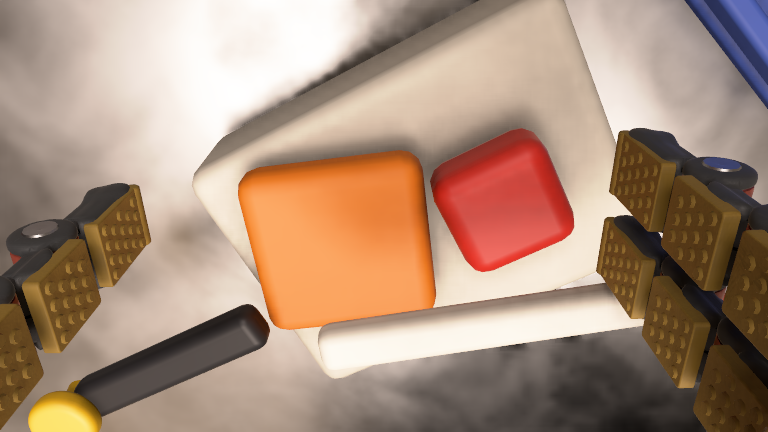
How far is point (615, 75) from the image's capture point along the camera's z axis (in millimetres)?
269

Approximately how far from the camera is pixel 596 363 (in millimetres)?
342

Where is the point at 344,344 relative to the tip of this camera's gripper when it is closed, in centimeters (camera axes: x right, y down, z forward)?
(-0.9, 3.9, -0.1)

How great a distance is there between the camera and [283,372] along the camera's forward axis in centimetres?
34.3

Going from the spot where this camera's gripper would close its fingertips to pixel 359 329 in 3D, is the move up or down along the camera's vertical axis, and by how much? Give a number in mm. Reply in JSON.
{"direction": "down", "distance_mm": 35}

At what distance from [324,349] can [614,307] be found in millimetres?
84

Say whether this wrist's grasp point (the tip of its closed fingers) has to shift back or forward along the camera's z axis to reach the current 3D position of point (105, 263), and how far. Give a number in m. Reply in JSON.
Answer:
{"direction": "back", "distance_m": 0.022}

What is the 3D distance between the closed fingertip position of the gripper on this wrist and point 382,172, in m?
0.04

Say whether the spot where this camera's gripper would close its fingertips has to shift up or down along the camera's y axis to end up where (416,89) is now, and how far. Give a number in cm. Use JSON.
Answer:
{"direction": "up", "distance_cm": 4.4}

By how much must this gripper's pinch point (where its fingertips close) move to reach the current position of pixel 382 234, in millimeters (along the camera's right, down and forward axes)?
(2, 9, 50)

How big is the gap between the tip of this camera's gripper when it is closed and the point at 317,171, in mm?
51

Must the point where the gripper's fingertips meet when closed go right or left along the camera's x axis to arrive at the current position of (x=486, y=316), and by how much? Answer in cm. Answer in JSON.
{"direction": "right", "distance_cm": 3.2}

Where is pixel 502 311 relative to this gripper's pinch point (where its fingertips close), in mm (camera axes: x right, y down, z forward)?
(36, 30, 0)

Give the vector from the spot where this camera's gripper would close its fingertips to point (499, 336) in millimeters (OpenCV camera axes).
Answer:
(36, 37, 1)

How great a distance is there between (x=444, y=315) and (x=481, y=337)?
0.50 inches

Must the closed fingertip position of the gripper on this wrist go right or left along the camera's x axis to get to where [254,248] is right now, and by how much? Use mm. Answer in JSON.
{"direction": "left", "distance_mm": 47}

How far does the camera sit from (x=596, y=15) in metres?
0.26

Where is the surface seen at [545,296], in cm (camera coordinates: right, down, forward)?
(4.7, 2.3, 17.1)

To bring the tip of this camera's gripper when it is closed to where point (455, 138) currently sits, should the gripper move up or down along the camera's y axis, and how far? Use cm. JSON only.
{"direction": "up", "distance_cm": 2.7}
